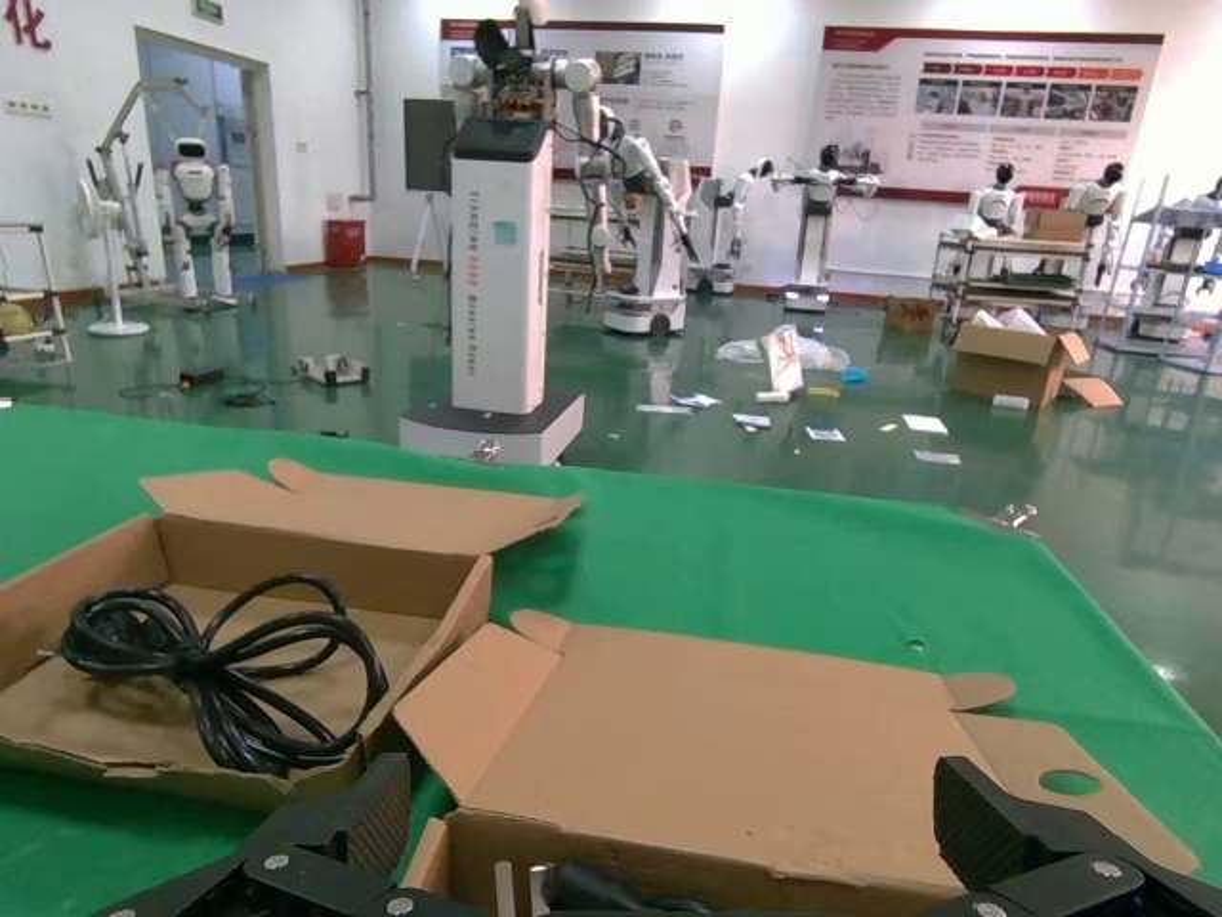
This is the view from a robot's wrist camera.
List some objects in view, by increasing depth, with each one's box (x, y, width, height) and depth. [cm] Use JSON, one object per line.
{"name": "open cardboard box", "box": [395, 611, 800, 306], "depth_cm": 34.5}
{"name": "coiled black cable", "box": [61, 573, 327, 203], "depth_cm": 41.7}
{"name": "open cardboard box", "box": [0, 460, 580, 348], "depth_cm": 50.1}
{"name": "white robot", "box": [399, 0, 202, 464], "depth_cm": 267.3}
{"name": "open cardboard box", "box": [951, 323, 172, 86], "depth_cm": 440.2}
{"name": "white standing fan", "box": [76, 178, 73, 160], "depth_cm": 493.8}
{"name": "clear plastic bag", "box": [716, 336, 134, 37], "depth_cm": 502.6}
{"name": "white humanoid robot", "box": [155, 138, 82, 168], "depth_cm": 548.3}
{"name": "white humanoid robot", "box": [579, 107, 118, 227], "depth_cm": 556.0}
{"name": "white robot", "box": [1037, 162, 90, 125], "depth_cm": 556.4}
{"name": "metal shelf", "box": [1098, 329, 101, 28], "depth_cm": 578.1}
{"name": "metal shelf", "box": [968, 237, 124, 23], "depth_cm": 578.4}
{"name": "white humanoid robot", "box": [949, 162, 76, 115], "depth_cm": 593.6}
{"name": "white humanoid robot", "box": [771, 145, 107, 168], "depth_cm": 644.6}
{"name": "white humanoid robot", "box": [689, 159, 86, 137], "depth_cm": 684.9}
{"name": "red box", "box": [325, 220, 42, 47], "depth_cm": 687.8}

